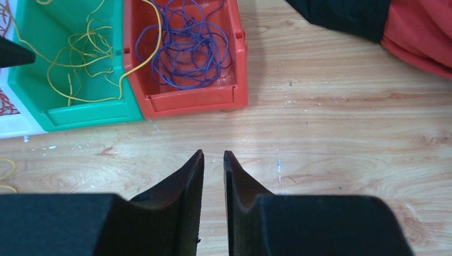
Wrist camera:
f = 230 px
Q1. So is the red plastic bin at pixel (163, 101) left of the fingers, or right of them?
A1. Left

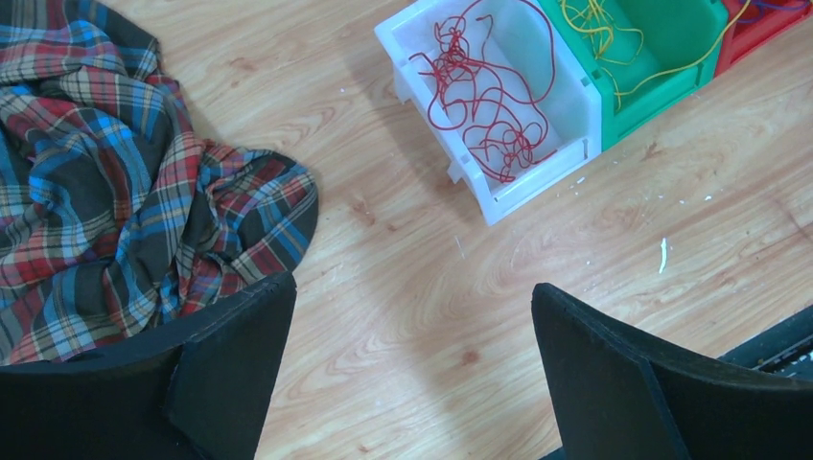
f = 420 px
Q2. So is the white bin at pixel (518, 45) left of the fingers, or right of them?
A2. Right

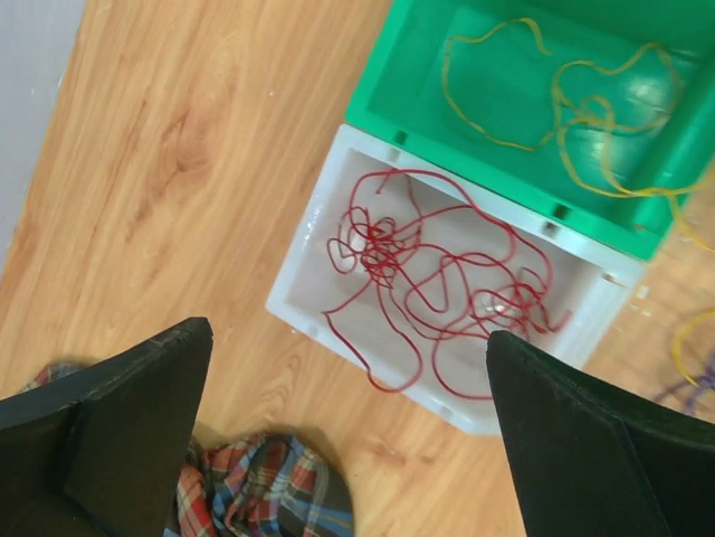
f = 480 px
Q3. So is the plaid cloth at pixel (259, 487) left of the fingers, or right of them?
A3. Left

